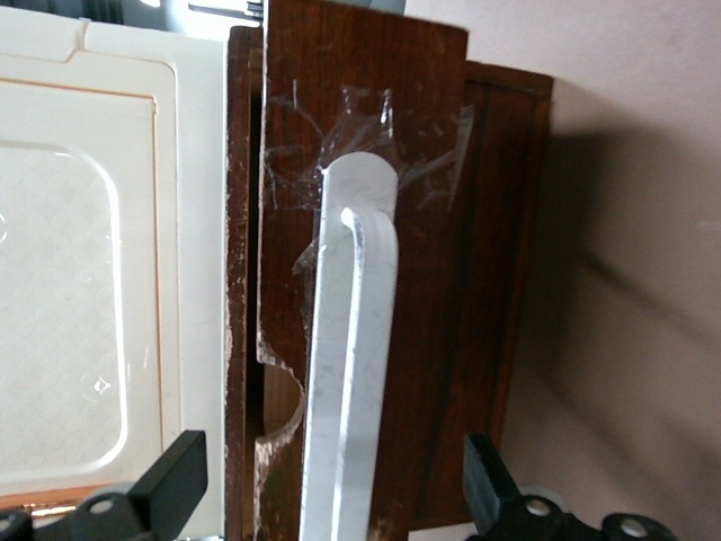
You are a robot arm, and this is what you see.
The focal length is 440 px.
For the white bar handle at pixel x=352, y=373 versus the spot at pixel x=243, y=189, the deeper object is the spot at pixel x=243, y=189.
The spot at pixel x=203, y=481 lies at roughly 143 mm from the camera.
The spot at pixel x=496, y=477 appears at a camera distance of 117 mm.
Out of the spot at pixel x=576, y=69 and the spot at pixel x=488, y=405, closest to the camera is the spot at pixel x=576, y=69.
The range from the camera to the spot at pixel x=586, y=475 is 262 mm.
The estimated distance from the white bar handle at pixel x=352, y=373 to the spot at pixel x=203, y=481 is 60 mm.
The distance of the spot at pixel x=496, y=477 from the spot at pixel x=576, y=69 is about 260 mm.
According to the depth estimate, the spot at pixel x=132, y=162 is 255 mm from the camera.
